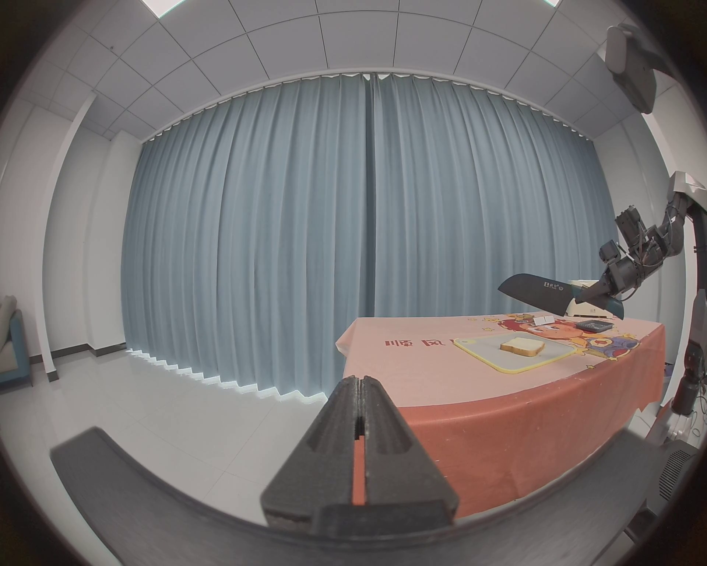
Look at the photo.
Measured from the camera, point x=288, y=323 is 1308 millimeters away.
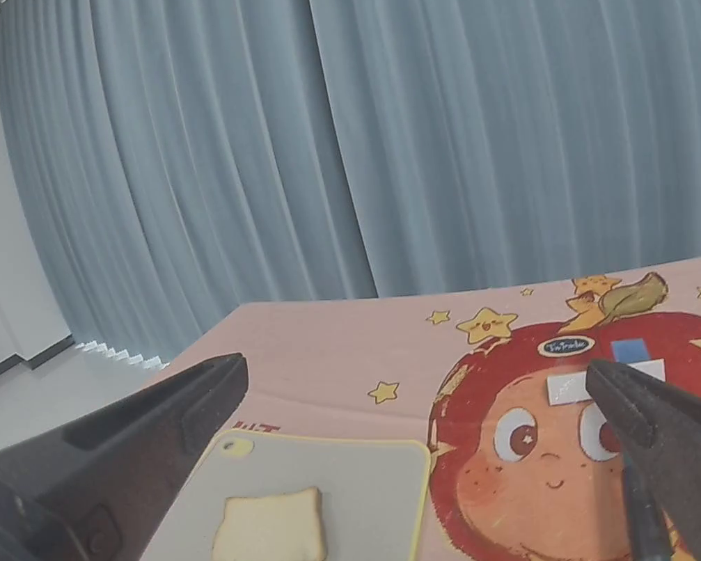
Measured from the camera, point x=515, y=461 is 287 millimeters away.
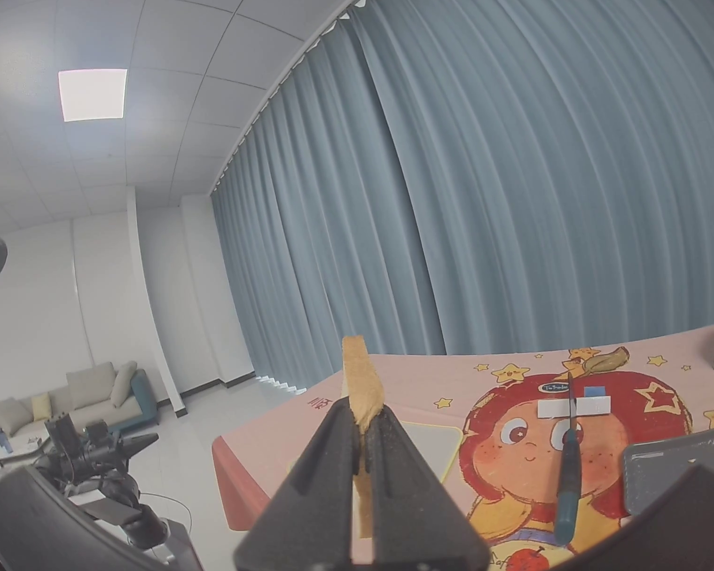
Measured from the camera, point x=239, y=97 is 1734 millimeters away.
